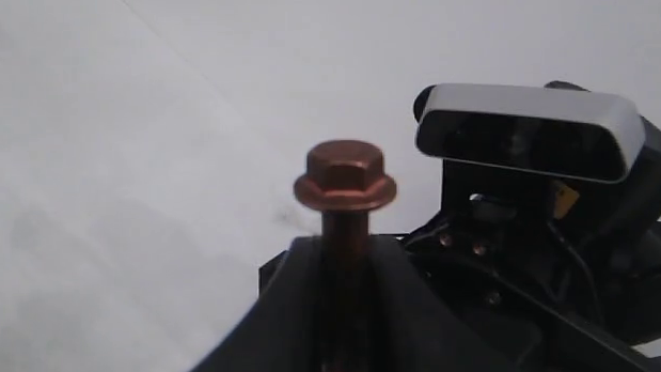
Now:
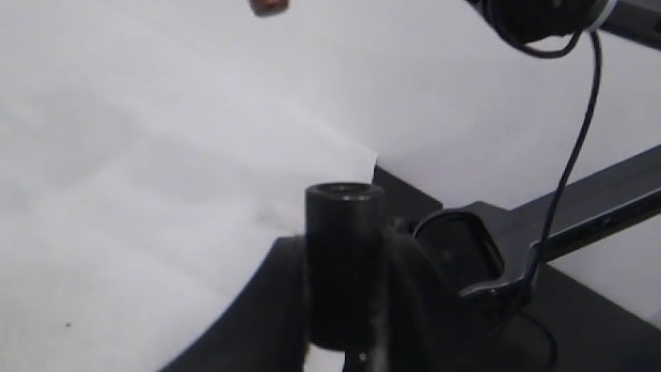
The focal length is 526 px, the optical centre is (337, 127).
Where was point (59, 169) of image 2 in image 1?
[70, 189]
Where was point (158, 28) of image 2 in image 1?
[199, 66]
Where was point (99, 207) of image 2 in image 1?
[105, 246]
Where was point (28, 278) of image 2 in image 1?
[6, 316]
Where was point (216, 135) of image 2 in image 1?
[238, 192]
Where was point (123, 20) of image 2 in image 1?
[165, 50]
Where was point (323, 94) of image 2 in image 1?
hidden
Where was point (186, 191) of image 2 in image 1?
[199, 249]
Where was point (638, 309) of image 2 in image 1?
out of view
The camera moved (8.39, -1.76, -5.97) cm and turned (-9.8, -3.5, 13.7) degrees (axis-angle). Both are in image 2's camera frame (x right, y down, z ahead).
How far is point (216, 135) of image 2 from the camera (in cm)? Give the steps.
Match in image 1: (238, 192)
Lens distortion: small
With the camera's turn undone = (238, 192) rotated by (9.8, 3.5, -13.7) degrees = (279, 120)
Disparity in x = 279 − 216 = 63 px
Pixels from centre = 279 − 337 = -58 px
Depth = (focal length × move right − pixels from centre × move ahead) / disparity = (526 × 8.39 − (-58) × (-5.97)) / 63 = (4413.14 − 346.26) / 63 = 4066.88 / 63 = 64.6 cm
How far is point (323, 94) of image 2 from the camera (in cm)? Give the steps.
Match in image 1: hidden, so can't triangulate
Estimated depth ≈ 73.4 cm
